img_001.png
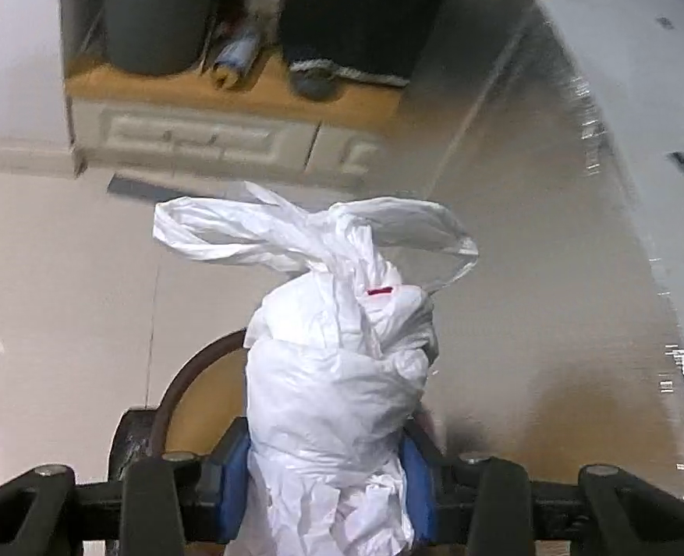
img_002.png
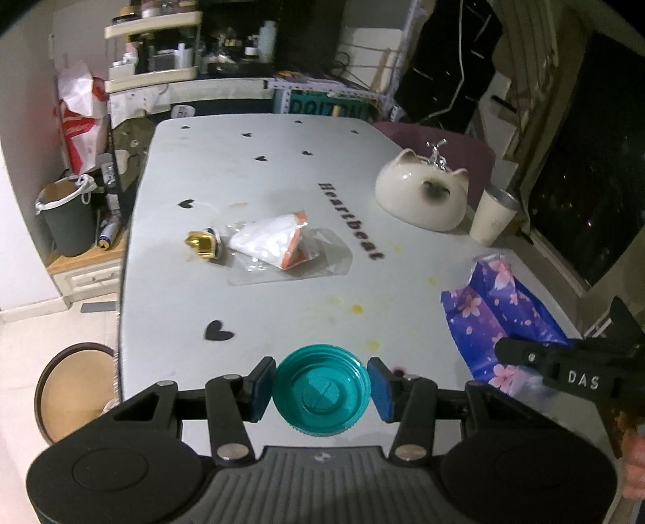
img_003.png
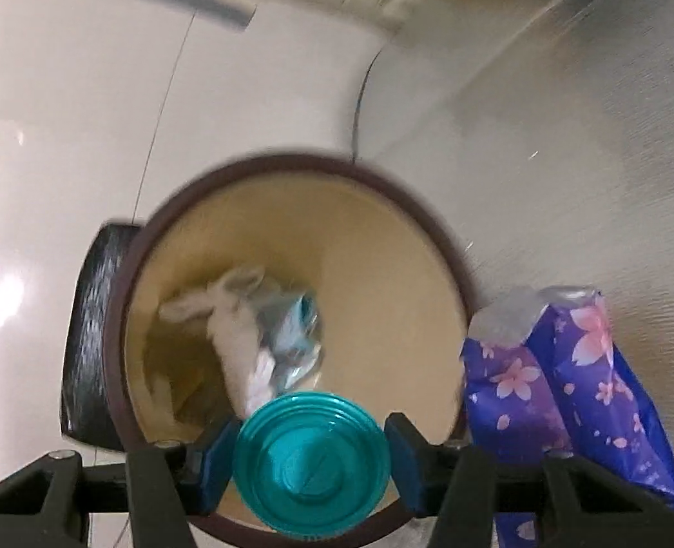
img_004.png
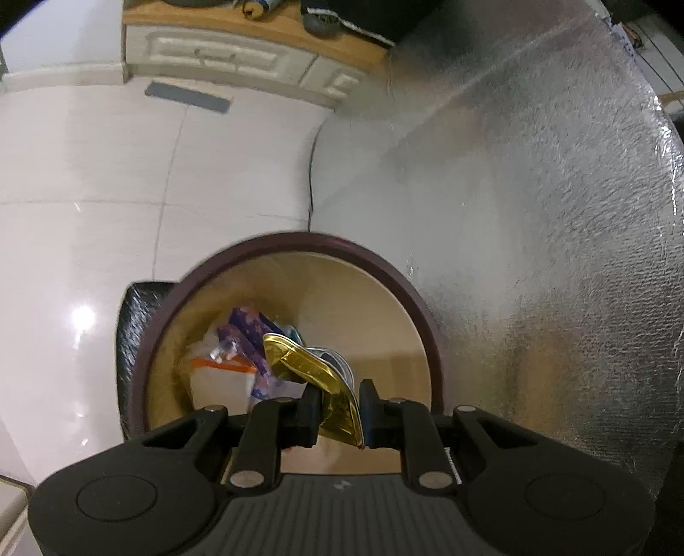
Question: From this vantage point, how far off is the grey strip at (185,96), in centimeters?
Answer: 60.3 centimeters

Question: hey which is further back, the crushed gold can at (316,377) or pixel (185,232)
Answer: Pixel (185,232)

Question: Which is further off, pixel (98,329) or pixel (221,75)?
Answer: Pixel (221,75)

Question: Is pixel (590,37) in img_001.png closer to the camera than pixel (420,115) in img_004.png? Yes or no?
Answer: No

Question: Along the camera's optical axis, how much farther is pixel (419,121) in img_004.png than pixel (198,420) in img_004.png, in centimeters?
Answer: 31.7 centimeters

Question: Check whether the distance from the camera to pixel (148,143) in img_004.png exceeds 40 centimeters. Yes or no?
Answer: Yes

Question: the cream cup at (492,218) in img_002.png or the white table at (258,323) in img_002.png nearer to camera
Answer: The white table

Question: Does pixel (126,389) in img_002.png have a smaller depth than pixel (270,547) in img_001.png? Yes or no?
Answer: No

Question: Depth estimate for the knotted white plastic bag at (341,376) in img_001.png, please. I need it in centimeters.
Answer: 12.2 centimeters

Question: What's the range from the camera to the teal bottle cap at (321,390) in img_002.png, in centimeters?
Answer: 14.1 centimeters

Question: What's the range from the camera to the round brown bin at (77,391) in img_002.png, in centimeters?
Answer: 47.5 centimeters

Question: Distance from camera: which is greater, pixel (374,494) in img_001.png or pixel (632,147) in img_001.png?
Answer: Pixel (632,147) in img_001.png

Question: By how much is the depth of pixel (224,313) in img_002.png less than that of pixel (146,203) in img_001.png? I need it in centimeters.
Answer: 81.7 centimeters

